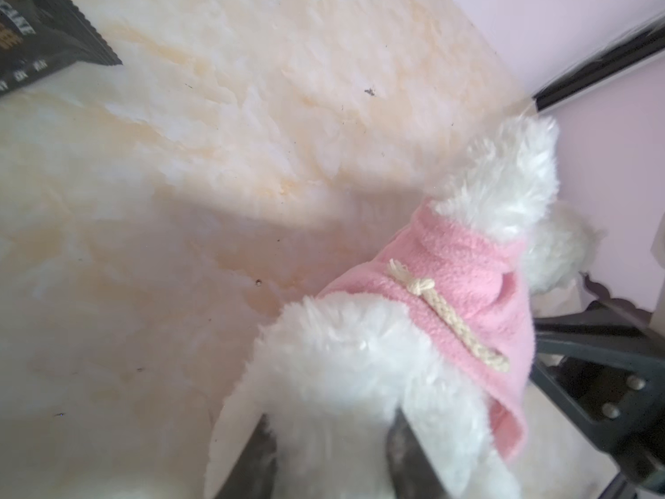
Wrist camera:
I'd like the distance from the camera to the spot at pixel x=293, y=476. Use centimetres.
6.7 centimetres or so.

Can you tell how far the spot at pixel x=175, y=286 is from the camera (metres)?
The spot at pixel x=175, y=286 sits about 0.144 metres away.

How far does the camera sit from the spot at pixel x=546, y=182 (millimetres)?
The depth is 124 millimetres.

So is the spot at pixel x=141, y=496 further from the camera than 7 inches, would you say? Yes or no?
No

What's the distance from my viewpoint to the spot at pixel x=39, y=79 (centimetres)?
12.5 centimetres, roughly.

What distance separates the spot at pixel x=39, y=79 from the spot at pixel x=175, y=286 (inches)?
My estimate is 4.0 inches.

